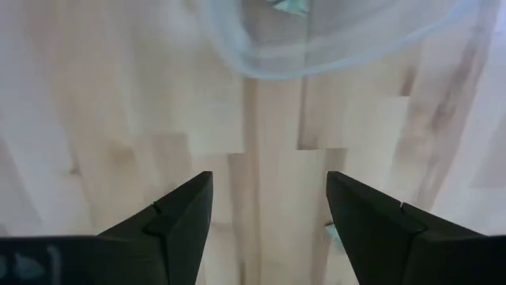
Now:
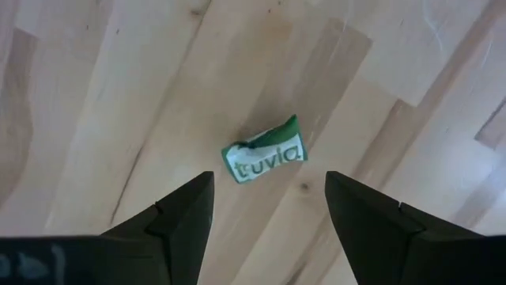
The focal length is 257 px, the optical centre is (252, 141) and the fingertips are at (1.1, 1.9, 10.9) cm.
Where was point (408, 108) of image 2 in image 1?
[238, 155]
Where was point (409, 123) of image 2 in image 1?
[246, 163]
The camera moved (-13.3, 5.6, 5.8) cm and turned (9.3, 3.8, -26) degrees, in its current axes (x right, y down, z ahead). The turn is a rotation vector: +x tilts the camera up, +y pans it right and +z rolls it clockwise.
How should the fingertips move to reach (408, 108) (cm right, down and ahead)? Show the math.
In image 1: (238, 155)
Lens distortion: small
With the camera's turn undone = (238, 155) rotated by (-9.3, -3.8, 26) degrees = (207, 185)
Shift in x = 207 − 408 = -201 px
Pixels from centre = 207 − 252 = -45 px
Depth = (focal length × move right − pixels from centre × move ahead) ÷ shift = (257 × (-13.3) − (-45) × 5.8) ÷ (-201) = (-3418.1 − (-261)) ÷ (-201) = -3157.1 ÷ (-201) = 15.7 cm
Right of the camera = (x − centre x) × depth ÷ focal length = (408 − 252) × 15.7 ÷ 257 = 9.5 cm
Down from the camera = (y − centre y) × depth ÷ focal length = (108 − 141) × 15.7 ÷ 257 = -2.0 cm
Offset = (right, down, depth) − fingertips = (9.5, -2.0, 15.7) − (1.1, 1.9, 10.9) = (8.4, -3.9, 4.8) cm
Is that point where the fingertips would close? no
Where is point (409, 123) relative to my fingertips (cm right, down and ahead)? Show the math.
In image 1: (246, 163)
Lens distortion: small
With the camera's turn undone = (246, 163) rotated by (-9.3, -3.8, 26) degrees = (210, 196)
Shift in x = 210 − 409 = -199 px
Pixels from centre = 210 − 252 = -42 px
Depth = (focal length × move right − pixels from centre × move ahead) ÷ shift = (257 × (-13.3) − (-42) × 5.8) ÷ (-199) = (-3418.1 − (-243.6)) ÷ (-199) = -3174.5 ÷ (-199) = 16.0 cm
Right of the camera = (x − centre x) × depth ÷ focal length = (409 − 252) × 16.0 ÷ 257 = 9.8 cm
Down from the camera = (y − centre y) × depth ÷ focal length = (123 − 141) × 16.0 ÷ 257 = -1.1 cm
Offset = (right, down, depth) − fingertips = (9.8, -1.1, 16.0) − (1.1, 1.9, 10.9) = (8.7, -3.0, 5.1) cm
Is that point where the fingertips would close? no
